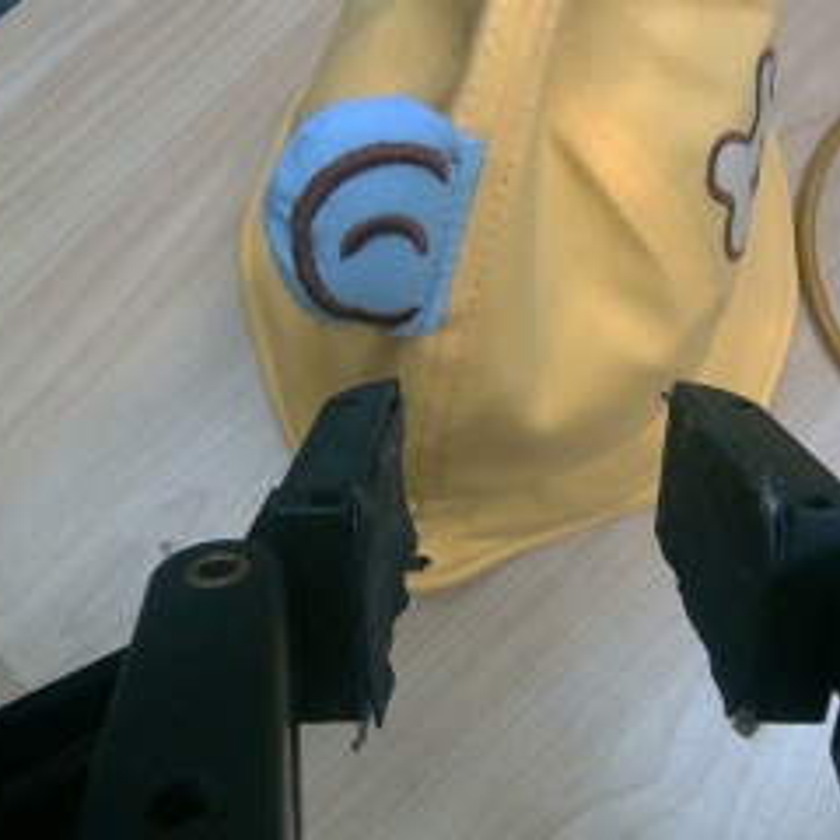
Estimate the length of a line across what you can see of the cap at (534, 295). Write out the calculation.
Actual size ≈ 17.9 cm
Edges: (246, 295), (796, 295)
Size in the image = 796 - 246 = 550 px
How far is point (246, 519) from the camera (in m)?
0.242
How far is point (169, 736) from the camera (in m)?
0.053
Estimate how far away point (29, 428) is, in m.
0.252
